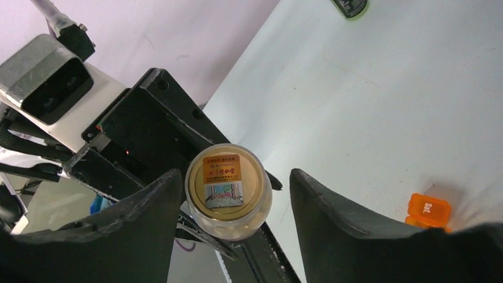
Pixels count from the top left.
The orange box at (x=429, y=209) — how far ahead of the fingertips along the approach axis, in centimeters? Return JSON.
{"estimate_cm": 6.1}
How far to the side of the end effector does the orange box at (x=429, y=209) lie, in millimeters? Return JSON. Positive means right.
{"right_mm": 231}
